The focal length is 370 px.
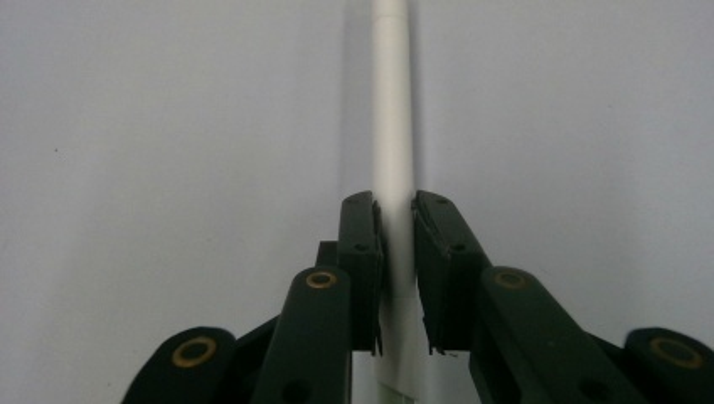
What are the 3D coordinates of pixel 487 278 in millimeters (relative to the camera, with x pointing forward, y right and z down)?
(72, 26, 15)

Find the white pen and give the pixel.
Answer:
(391, 127)

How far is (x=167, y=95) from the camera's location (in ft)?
0.511

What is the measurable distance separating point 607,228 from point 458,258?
0.246 ft

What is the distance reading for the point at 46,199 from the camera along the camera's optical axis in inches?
5.94

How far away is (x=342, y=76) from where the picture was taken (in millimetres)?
146

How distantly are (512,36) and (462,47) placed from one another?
0.020m

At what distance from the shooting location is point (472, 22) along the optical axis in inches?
5.67

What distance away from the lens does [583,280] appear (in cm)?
11.6

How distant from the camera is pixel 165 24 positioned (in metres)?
0.165

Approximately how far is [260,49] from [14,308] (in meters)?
0.141

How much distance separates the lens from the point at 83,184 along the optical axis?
150 mm

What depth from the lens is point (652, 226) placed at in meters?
0.117

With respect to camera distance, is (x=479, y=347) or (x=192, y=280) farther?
(x=192, y=280)

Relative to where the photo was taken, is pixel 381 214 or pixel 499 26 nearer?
pixel 381 214

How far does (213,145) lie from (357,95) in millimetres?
61

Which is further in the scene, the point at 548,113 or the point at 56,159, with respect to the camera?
the point at 56,159

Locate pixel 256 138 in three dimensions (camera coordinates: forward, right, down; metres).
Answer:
(0.145, -0.040, -0.025)
